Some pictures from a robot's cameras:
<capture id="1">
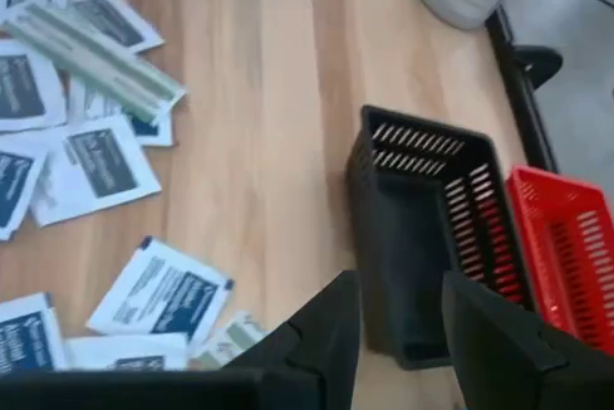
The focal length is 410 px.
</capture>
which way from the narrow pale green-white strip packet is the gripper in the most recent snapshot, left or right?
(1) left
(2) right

2

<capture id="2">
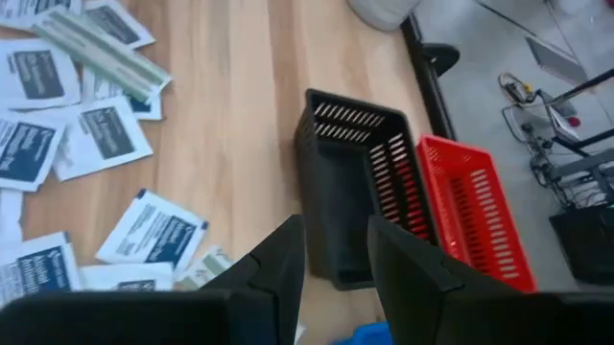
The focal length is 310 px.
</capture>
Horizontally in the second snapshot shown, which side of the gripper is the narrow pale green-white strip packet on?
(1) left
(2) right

1

